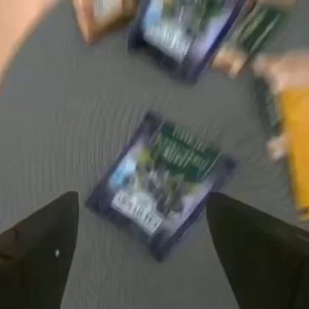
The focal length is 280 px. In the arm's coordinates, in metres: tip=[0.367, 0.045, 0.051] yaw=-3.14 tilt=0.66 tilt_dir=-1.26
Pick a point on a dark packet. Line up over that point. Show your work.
Dark packet: pixel (161, 183)
Going straight down, the gripper lands at: (161, 213)
Offset right in the image ≈ 0.001 m
Offset up in the image ≈ 0.018 m
Image right, in the arm's axes = (cos(yaw), sin(yaw)) = (cos(-3.14), sin(-3.14)) = (-1.000, -0.002)
Image up, in the arm's axes = (-sin(yaw), cos(yaw)) = (0.002, -1.000)
Move = offset right · image right + offset up · image up = 0.001 · (-1.000, -0.002) + 0.018 · (0.002, -1.000) = (-0.001, -0.018) m
New position = tip + move = (0.367, 0.045) + (-0.001, -0.018) = (0.366, 0.027) m
Distance to move = √((-0.001)² + (-0.018)²) = 0.018 m
Lined up to begin with (within 0.02 m)? 0.018 < 0.02, so yes
